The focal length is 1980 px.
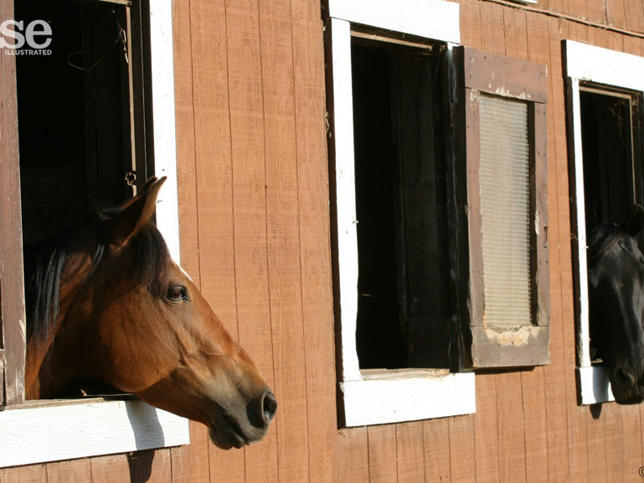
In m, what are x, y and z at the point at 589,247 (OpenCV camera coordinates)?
(1.58, 0.03, 11.64)

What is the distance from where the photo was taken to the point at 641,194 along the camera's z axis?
11970 mm

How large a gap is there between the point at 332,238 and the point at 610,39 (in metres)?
3.81

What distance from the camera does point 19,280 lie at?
6113 mm

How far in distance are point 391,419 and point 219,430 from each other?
242cm

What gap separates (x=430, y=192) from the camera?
9727mm

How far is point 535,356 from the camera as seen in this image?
995cm

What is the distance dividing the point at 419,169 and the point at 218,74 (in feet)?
7.64

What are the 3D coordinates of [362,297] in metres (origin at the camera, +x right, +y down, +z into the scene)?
(0.24, 0.34, 12.05)

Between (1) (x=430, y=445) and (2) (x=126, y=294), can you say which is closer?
(2) (x=126, y=294)

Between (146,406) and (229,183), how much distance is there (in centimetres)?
116

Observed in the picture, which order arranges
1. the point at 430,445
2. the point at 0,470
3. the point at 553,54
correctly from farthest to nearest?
the point at 553,54
the point at 430,445
the point at 0,470

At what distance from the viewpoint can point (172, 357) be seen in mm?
6457

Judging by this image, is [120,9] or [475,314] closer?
[120,9]

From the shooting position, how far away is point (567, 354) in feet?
35.2

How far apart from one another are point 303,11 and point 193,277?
1.57 m

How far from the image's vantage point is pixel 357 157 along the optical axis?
11781mm

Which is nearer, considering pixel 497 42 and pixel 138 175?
pixel 138 175

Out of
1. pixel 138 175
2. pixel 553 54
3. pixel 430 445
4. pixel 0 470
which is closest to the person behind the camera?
pixel 0 470

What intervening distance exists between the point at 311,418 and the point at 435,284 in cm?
177

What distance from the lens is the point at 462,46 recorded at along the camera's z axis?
950 cm

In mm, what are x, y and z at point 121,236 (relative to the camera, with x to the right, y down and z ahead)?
(-670, -17, 6628)

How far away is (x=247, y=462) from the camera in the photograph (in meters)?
7.63
